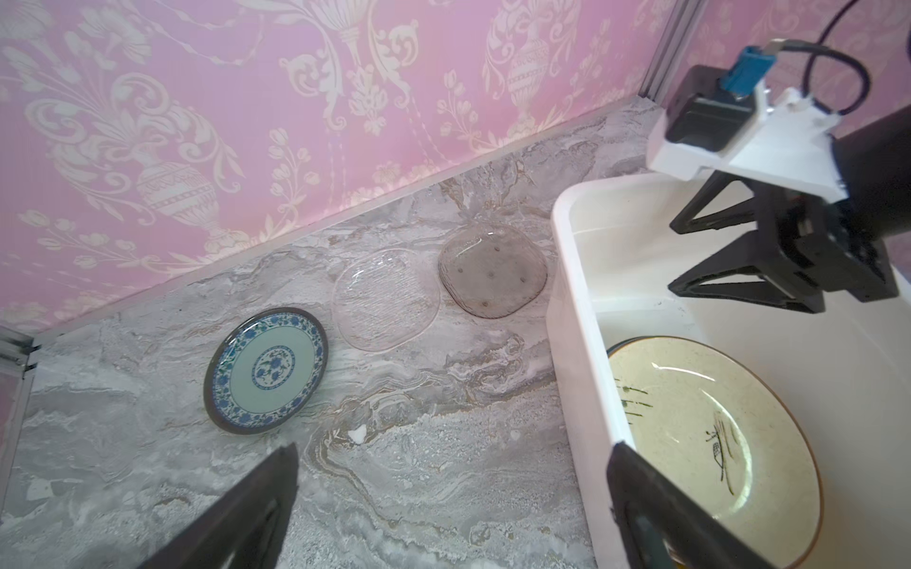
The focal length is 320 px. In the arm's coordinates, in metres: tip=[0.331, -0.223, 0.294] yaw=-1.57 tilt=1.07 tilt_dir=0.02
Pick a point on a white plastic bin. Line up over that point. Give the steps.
White plastic bin: at (624, 277)
Spot straight below the gripper: (463, 497)
Error right in the picture ≈ 0.207 m
Error up in the picture ≈ 0.214 m
Picture right, in the arm's axes = (cos(yaw), sin(yaw)) = (cos(-1.57), sin(-1.57)) = (0.001, -1.000)
Picture up, in the arm's axes = (-sin(yaw), cos(yaw)) = (1.000, 0.001)
Move = error right · picture right + error up · picture up = 0.207 · (0.001, -1.000) + 0.214 · (1.000, 0.001) = (0.214, -0.207) m
New position = tip + move = (0.331, -0.223) + (0.214, -0.207) = (0.545, -0.430) m
Length of the move = √(0.214² + (-0.207)²) = 0.298 m
Lined up before the move (within 0.02 m)? 0.298 ≥ 0.02, so no
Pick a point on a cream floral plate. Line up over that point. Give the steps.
Cream floral plate: at (716, 431)
Spot straight below the gripper: (463, 497)
Error right in the picture ≈ 0.234 m
Error up in the picture ≈ 0.044 m
Picture right, in the arm's axes = (cos(yaw), sin(yaw)) = (cos(-1.57), sin(-1.57)) = (0.001, -1.000)
Picture up, in the arm's axes = (-sin(yaw), cos(yaw)) = (1.000, 0.001)
Move = error right · picture right + error up · picture up = 0.234 · (0.001, -1.000) + 0.044 · (1.000, 0.001) = (0.044, -0.234) m
New position = tip + move = (0.331, -0.223) + (0.044, -0.234) = (0.375, -0.457) m
Length of the move = √(0.044² + (-0.234)²) = 0.238 m
Lined up before the move (within 0.02 m)? 0.238 ≥ 0.02, so no
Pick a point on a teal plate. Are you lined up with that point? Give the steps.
Teal plate: at (267, 366)
Spot straight below the gripper: (463, 497)
Error right in the picture ≈ -0.250 m
Error up in the picture ≈ 0.135 m
Picture right, in the arm's axes = (cos(yaw), sin(yaw)) = (cos(-1.57), sin(-1.57)) = (0.001, -1.000)
Picture up, in the arm's axes = (-sin(yaw), cos(yaw)) = (1.000, 0.001)
Move = error right · picture right + error up · picture up = -0.250 · (0.001, -1.000) + 0.135 · (1.000, 0.001) = (0.135, 0.250) m
New position = tip + move = (0.331, -0.223) + (0.135, 0.250) = (0.466, 0.027) m
Length of the move = √(0.135² + 0.250²) = 0.284 m
Lined up (within 0.02 m)? 0.284 ≥ 0.02, so no
